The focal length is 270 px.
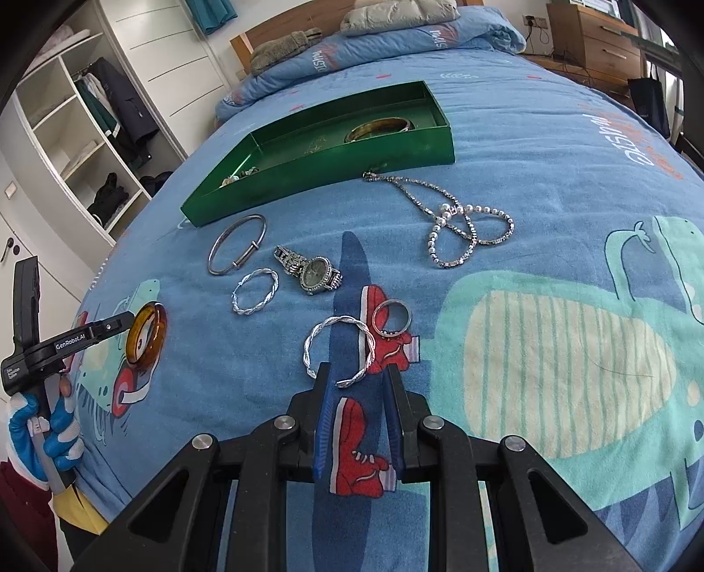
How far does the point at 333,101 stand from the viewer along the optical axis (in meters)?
0.328

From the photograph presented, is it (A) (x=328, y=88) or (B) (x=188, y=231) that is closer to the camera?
(B) (x=188, y=231)

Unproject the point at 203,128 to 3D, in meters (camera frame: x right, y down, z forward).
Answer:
(-0.969, -1.074, 1.239)

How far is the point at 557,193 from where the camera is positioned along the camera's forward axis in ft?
0.478

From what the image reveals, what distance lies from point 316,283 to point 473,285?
0.298 feet

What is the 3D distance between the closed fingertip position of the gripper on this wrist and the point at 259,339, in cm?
7.0

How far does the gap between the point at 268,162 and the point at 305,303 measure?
10.54 inches

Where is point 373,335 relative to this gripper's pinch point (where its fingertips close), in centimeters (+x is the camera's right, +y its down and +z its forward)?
(0.7, -1.9, 0.8)

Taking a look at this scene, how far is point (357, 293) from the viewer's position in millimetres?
153

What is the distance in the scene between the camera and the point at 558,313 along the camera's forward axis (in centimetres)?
10.8

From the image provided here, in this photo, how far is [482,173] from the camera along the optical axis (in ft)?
0.582

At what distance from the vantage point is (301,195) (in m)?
0.232

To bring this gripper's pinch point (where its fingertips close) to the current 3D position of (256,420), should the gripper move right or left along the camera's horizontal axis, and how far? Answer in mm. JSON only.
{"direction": "left", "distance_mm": 57}

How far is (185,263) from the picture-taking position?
254 millimetres

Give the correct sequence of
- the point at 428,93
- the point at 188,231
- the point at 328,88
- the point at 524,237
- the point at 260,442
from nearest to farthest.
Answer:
1. the point at 260,442
2. the point at 524,237
3. the point at 428,93
4. the point at 188,231
5. the point at 328,88

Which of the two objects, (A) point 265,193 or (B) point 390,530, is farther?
(A) point 265,193

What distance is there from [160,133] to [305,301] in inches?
66.16

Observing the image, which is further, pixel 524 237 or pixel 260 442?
pixel 524 237

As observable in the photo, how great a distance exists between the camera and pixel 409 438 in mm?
70

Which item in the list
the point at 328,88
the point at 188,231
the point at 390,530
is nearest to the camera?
the point at 390,530

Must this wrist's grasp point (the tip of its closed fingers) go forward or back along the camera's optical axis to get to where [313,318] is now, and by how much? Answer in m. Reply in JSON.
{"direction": "forward", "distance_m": 0.025}

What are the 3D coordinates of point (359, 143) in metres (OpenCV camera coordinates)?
(0.001, -0.125, 0.191)

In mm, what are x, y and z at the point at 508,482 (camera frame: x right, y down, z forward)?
(38, 46, 49)

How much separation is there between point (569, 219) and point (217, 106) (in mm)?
1616

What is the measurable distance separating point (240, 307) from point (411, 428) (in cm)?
15.0

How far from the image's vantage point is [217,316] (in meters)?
0.186

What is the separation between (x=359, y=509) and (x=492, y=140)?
298 millimetres
